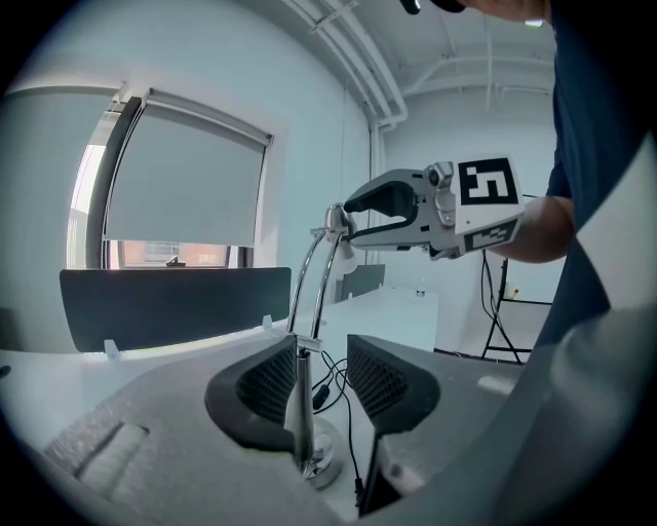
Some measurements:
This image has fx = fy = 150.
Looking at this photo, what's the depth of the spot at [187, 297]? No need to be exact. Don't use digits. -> thirty-seven centimetres
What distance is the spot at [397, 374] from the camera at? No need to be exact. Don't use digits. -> six centimetres
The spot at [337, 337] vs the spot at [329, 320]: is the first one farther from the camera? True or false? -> false
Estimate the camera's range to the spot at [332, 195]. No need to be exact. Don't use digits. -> one hundred one centimetres
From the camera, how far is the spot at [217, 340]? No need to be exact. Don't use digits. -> forty-five centimetres
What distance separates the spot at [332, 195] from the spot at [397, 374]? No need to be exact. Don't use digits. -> one hundred seven centimetres
